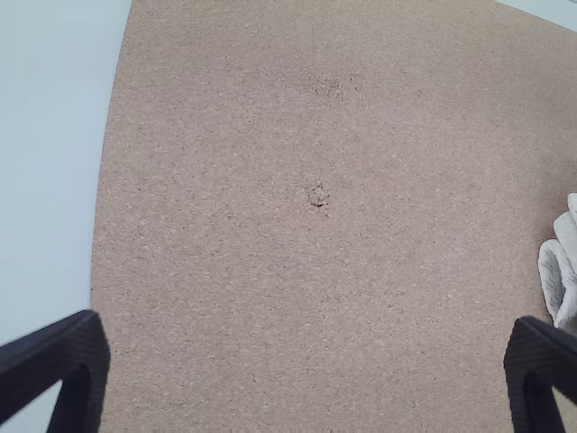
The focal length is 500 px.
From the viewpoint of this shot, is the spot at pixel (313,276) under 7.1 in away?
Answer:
No.
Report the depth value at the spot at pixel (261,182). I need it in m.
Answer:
It's about 0.266 m away.
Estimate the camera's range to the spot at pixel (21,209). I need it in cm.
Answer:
23.0 cm.
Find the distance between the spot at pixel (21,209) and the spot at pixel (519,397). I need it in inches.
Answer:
It's about 9.9 in.
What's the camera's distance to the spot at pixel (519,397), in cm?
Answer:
Maybe 8.8 cm.
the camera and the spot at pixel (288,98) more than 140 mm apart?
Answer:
Yes.
